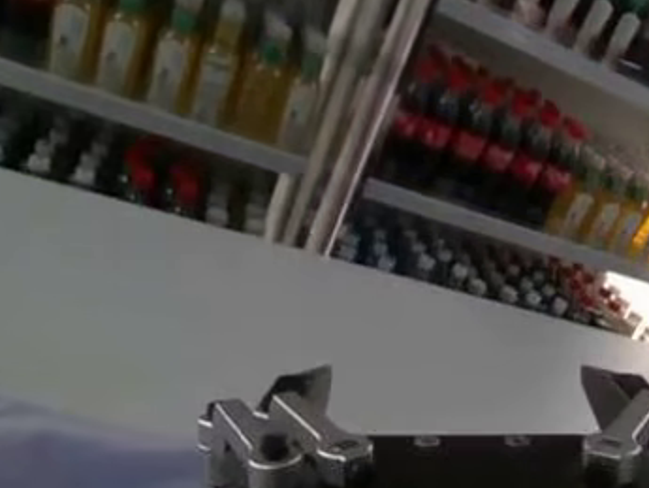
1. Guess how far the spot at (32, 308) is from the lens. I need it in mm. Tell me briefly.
The distance from the camera to the spot at (32, 308) is 404mm.
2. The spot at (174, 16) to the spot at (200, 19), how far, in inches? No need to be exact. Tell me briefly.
Going straight from the spot at (174, 16) to the spot at (200, 19) covers 2in.
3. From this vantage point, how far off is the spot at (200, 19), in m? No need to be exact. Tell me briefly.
The z-distance from the camera to the spot at (200, 19) is 1.04m.
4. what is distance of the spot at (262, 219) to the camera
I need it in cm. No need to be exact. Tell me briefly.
The spot at (262, 219) sits 120cm from the camera.
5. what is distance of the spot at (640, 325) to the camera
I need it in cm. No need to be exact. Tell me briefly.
In this image, the depth of the spot at (640, 325) is roughly 144cm.
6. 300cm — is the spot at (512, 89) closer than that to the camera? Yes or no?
yes
